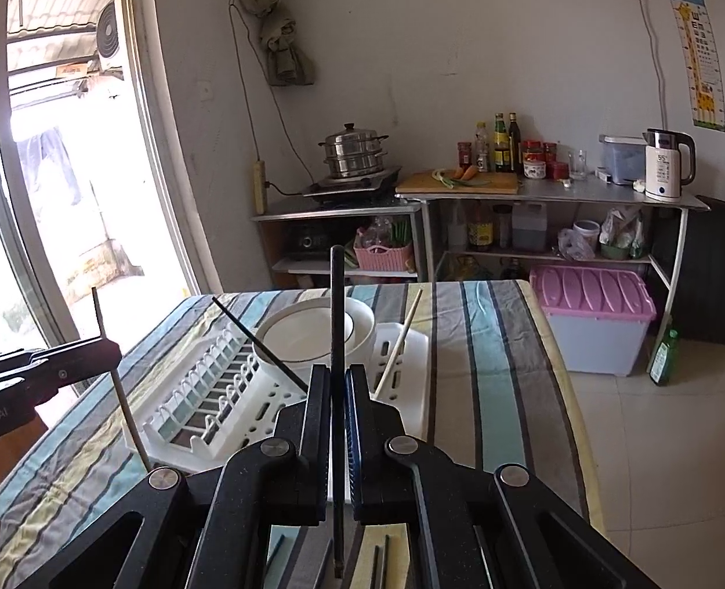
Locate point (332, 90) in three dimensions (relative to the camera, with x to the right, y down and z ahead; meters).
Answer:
(-0.131, -1.003, 1.556)

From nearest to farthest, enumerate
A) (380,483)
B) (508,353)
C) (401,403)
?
(380,483) → (401,403) → (508,353)

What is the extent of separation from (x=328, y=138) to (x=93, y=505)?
1434mm

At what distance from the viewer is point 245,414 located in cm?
41.6

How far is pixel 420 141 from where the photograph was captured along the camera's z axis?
5.059ft

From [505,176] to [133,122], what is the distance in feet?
4.900

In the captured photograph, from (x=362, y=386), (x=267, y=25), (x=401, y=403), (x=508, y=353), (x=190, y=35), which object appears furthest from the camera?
(x=267, y=25)

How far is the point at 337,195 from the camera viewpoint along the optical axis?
4.475 ft

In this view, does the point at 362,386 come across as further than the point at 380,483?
Yes

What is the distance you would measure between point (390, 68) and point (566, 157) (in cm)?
89.4

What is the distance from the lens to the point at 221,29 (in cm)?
112.8

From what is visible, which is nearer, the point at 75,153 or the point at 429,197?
the point at 429,197

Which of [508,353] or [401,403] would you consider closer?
[401,403]

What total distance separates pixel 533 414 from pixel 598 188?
1.122 m

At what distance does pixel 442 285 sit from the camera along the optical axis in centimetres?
64.6

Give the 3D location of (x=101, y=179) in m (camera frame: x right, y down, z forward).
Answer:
(-2.277, -1.017, 2.409)

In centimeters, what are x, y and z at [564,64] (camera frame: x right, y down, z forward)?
(89.1, -96.2, 110.9)

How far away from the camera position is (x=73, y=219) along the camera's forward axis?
84.41 inches

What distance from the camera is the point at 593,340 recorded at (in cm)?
114.0

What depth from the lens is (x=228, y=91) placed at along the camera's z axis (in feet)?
4.119

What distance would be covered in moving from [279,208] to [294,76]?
27.33 inches

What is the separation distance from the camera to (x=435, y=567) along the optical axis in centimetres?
4.6

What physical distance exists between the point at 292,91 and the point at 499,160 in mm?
1083
